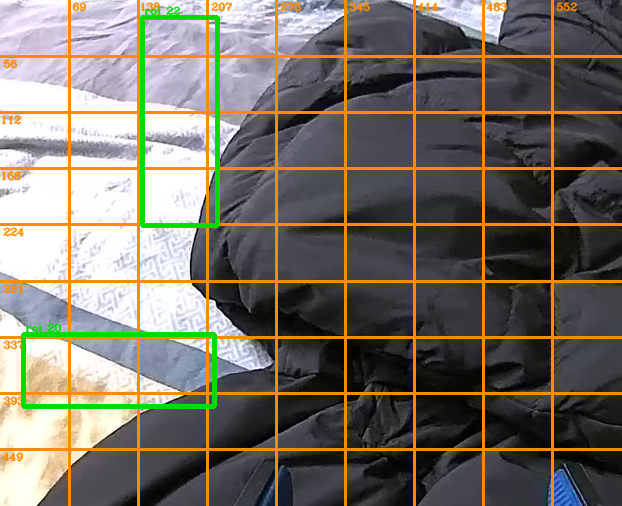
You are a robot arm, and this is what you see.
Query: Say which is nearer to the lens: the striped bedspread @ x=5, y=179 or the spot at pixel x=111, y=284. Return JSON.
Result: {"value": "spot at pixel x=111, y=284"}
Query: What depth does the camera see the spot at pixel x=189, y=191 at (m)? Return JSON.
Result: {"value_m": 0.293}
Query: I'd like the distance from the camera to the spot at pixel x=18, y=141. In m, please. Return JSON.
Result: {"value_m": 0.321}
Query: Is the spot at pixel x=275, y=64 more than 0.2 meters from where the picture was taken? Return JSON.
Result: {"value": true}
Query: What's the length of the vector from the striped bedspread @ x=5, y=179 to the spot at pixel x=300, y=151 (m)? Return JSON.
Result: {"value_m": 0.231}
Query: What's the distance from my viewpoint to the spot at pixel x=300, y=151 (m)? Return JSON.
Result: {"value_m": 0.205}
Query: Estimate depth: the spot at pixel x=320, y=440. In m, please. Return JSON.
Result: {"value_m": 0.167}
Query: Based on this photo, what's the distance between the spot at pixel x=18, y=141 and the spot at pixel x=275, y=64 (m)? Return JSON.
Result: {"value_m": 0.209}
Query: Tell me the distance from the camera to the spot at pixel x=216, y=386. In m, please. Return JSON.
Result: {"value_m": 0.181}
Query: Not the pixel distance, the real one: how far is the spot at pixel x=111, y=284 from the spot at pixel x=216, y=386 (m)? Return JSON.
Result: {"value_m": 0.107}
